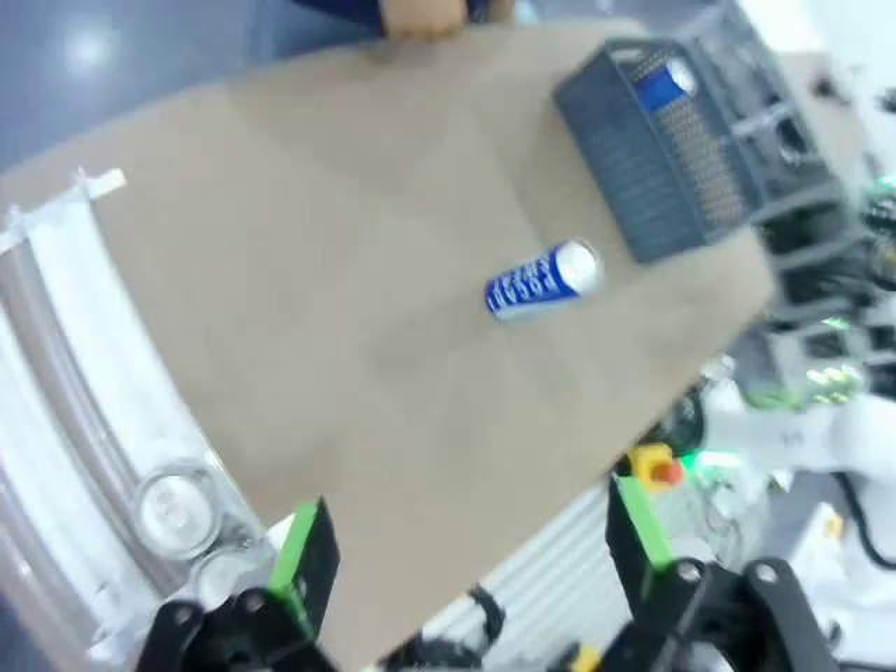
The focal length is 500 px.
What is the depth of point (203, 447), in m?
0.395
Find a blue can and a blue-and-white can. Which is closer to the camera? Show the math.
Blue can: pixel (669, 83), depth ≈ 57.0 cm
Blue-and-white can: pixel (567, 272), depth ≈ 42.9 cm
Compare the depths: 42.9 < 57.0
Closer: blue-and-white can
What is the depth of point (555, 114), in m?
0.639
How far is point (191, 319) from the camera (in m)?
0.406
